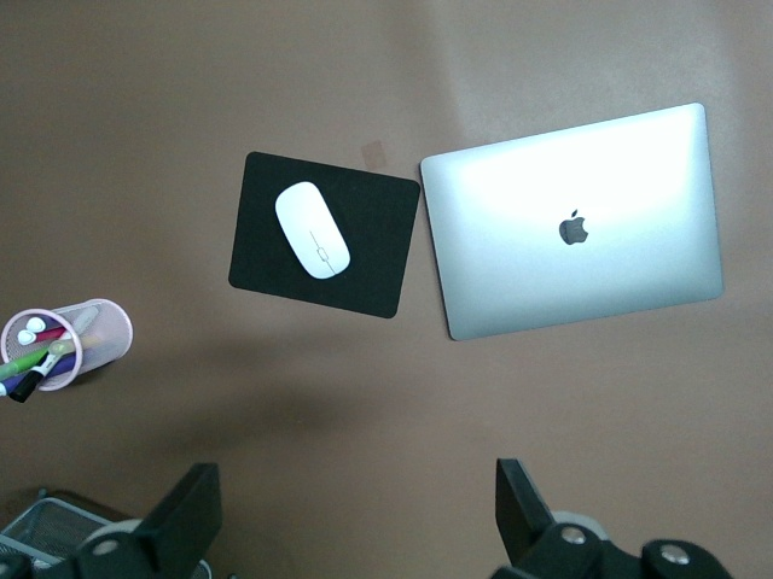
wrist cam: the silver-grey laptop above or below the jaws' center line, how far
Answer: Up: 109 millimetres
How far left or right of the fingertips is the silver-grey laptop?
Answer: Right: 215 millimetres
Distance of the silver-grey laptop from the lens?
Answer: 512 millimetres
